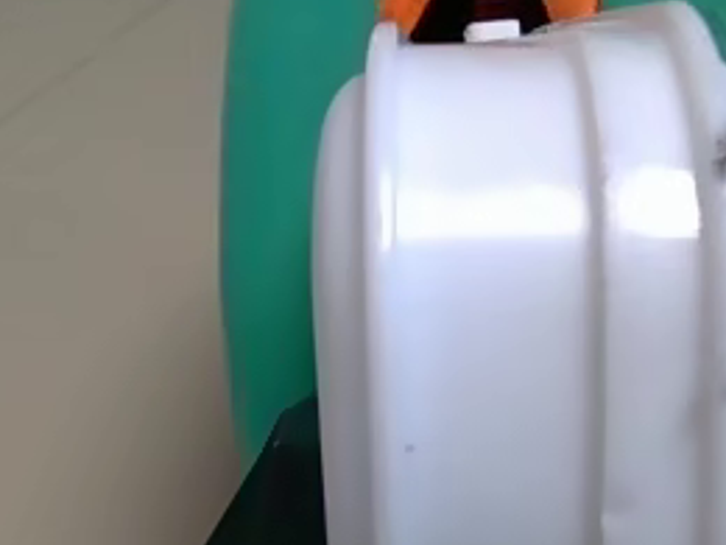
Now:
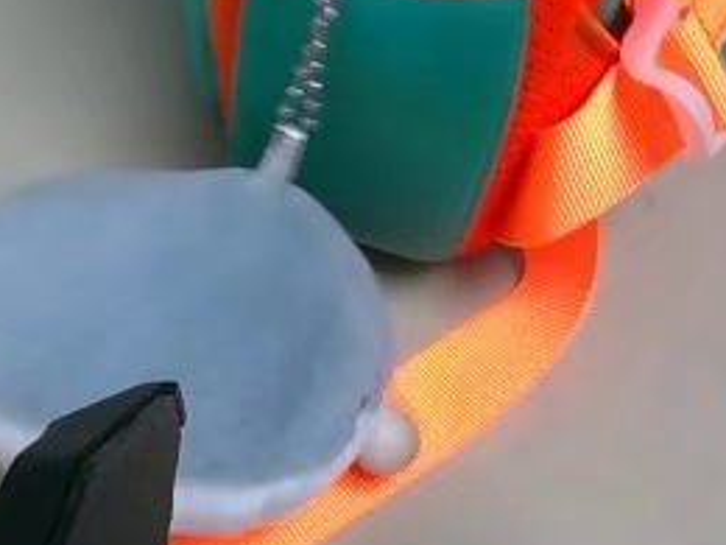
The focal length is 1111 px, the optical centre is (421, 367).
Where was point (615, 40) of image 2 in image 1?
out of view
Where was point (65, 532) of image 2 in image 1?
on the gripper
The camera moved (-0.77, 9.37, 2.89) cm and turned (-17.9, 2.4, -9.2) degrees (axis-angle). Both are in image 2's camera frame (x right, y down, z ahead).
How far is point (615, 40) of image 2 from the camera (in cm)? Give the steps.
In image 1: out of view, so can't triangulate
Estimated depth ≈ 21.8 cm
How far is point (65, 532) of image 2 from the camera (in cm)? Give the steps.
In image 1: it moves with the camera, so can't triangulate
Estimated depth ≈ 9.0 cm
